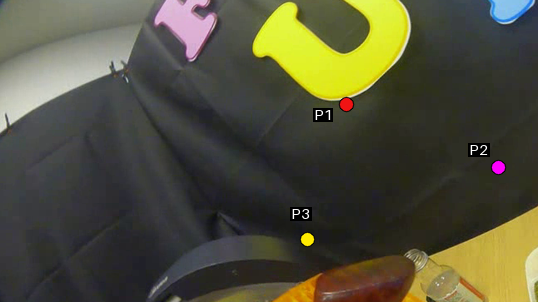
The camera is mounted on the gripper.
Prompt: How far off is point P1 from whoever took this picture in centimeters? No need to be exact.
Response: 49 cm.

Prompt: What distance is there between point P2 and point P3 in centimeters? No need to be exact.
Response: 52 cm.

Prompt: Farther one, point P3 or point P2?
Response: Point P3.

